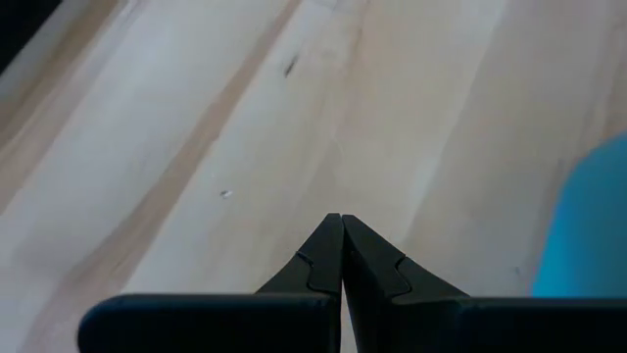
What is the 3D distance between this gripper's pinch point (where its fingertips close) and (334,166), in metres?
0.03

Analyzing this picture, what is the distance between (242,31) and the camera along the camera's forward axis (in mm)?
137

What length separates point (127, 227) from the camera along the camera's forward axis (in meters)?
0.12

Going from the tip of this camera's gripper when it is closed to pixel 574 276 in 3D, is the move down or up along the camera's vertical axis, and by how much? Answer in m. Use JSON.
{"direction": "down", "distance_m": 0.018}

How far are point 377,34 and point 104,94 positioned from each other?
118 millimetres

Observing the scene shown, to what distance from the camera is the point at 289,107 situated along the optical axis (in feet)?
0.43

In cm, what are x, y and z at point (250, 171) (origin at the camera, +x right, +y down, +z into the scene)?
(-2.6, -0.3, 12.5)

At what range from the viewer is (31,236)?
0.383 feet

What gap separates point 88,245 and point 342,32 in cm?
13.3

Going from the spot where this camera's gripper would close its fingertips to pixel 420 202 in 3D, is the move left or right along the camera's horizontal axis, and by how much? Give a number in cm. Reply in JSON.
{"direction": "right", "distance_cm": 3.1}

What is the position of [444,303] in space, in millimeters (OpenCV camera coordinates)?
(17, 16, 41)

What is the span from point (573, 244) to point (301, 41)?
0.451ft

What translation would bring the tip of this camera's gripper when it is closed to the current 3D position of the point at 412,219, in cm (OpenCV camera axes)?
(2.8, -0.4, 1.3)

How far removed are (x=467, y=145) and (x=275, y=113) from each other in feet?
0.26

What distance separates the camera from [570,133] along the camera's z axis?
0.13m

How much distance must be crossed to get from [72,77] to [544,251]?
0.20 meters

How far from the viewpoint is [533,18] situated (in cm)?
14.4

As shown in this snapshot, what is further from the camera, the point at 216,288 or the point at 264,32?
the point at 264,32

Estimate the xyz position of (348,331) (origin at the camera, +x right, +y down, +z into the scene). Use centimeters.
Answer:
(1.2, 5.5, 11.3)

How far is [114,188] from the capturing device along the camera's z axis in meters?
0.12

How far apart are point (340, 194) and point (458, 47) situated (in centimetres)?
8.5

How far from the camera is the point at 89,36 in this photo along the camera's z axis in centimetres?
13.4

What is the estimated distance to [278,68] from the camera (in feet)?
0.44
